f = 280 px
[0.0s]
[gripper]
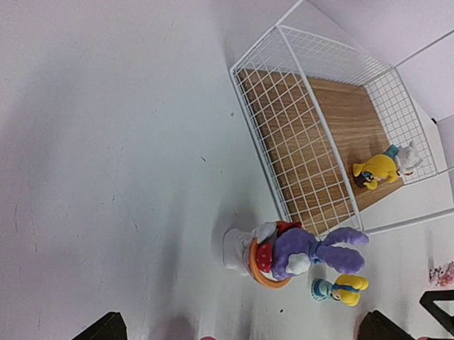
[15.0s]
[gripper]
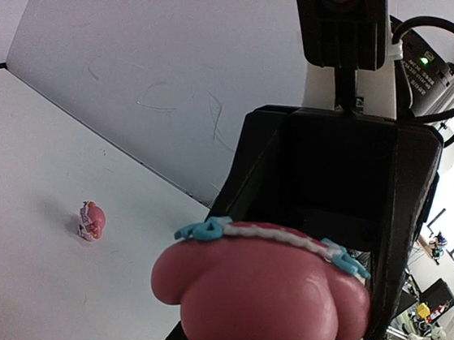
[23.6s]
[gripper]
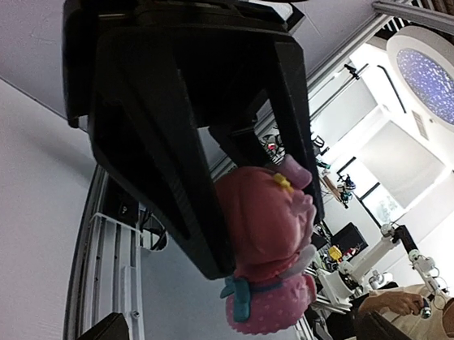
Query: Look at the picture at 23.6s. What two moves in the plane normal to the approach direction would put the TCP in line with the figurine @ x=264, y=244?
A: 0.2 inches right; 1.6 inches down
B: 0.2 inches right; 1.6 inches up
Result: B: 0.2 inches right; 1.6 inches up
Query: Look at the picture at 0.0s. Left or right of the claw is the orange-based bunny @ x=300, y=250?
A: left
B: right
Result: B: right
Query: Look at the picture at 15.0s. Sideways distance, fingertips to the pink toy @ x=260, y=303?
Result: 0.2 inches right
